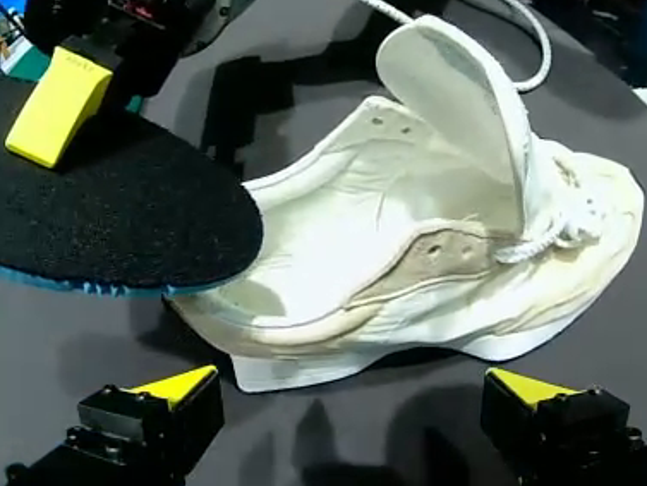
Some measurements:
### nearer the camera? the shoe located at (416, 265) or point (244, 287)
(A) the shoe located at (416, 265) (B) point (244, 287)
(A) the shoe located at (416, 265)

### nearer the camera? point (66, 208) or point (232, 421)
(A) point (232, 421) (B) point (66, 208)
(B) point (66, 208)

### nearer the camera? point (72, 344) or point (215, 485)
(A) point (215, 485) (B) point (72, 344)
(A) point (215, 485)

